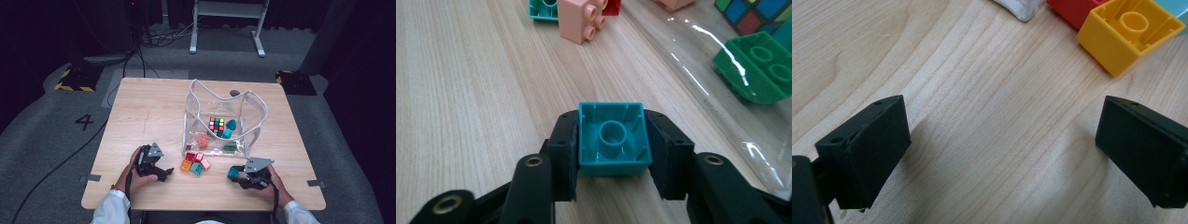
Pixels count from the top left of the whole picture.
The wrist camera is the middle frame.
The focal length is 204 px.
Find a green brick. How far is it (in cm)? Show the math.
Position in the image: (758, 70)
Edge pixels: (738, 92), (780, 44)
Size in pixels = √((780 − 738)² + (92 − 44)²) = 64 px
True size ≈ 3.9 cm
Distance from the camera = focal length × true size / size in pixels = 204 × 3.9 / 64 = 12.4 cm
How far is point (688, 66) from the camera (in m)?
0.15
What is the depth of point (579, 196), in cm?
10.1
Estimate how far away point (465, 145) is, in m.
0.11
